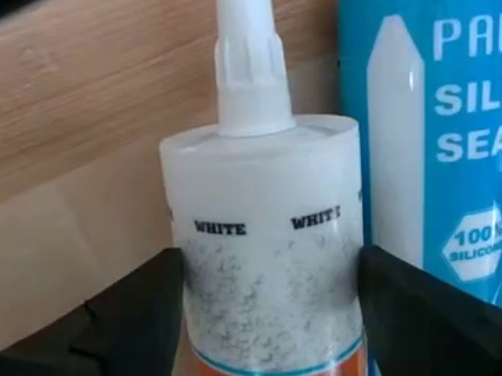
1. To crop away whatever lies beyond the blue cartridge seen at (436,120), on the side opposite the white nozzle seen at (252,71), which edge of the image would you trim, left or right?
right
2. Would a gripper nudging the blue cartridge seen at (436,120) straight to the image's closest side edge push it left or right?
right
